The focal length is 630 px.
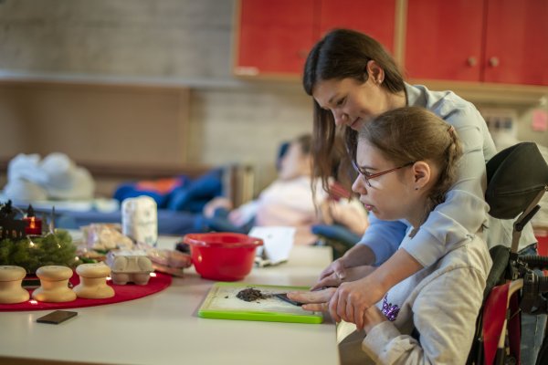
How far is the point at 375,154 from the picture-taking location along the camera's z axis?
1233mm

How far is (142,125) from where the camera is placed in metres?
4.39

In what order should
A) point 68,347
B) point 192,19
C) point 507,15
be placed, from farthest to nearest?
1. point 192,19
2. point 507,15
3. point 68,347

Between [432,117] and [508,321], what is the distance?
406 mm

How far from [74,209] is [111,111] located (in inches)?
51.2

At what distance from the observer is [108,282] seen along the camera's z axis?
4.50ft

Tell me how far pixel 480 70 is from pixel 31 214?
3126mm

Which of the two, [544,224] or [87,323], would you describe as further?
[544,224]

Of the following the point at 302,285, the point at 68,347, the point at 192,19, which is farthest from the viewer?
the point at 192,19

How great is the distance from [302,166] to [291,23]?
108 cm

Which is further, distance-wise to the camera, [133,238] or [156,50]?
[156,50]

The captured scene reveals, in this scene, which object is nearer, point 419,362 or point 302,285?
point 419,362

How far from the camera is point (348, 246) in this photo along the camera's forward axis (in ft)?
7.80

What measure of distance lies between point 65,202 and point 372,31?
2.07 metres

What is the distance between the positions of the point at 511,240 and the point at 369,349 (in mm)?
438

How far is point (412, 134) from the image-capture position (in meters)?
1.21

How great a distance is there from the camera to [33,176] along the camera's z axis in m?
3.44

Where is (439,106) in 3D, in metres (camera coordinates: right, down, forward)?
(0.36, -0.17, 1.39)

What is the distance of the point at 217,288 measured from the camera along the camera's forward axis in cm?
136

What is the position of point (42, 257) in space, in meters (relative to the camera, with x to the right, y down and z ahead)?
(-0.48, 0.15, 1.31)

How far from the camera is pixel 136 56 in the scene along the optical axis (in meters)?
4.42

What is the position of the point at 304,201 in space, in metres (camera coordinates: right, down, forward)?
(0.15, 0.09, 3.13)

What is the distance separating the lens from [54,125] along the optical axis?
4422mm
